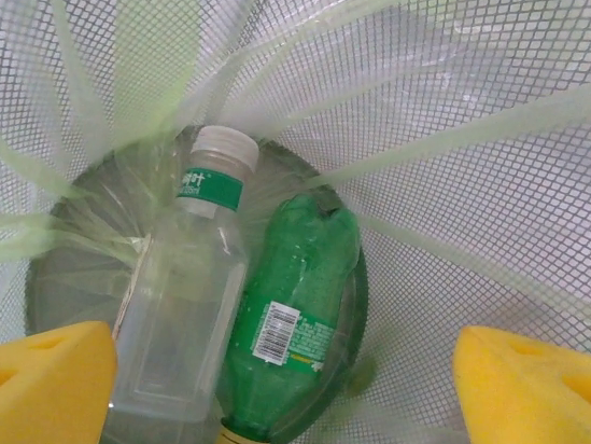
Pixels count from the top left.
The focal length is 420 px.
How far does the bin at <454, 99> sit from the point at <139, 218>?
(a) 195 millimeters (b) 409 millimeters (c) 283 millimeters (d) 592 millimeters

(a) 195 millimeters

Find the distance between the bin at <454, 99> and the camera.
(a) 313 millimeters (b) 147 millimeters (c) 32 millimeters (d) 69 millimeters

(b) 147 millimeters

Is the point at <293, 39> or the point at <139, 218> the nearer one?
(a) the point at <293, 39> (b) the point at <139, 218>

(a) the point at <293, 39>

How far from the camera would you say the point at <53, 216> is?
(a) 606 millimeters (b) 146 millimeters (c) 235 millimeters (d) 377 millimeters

(c) 235 millimeters

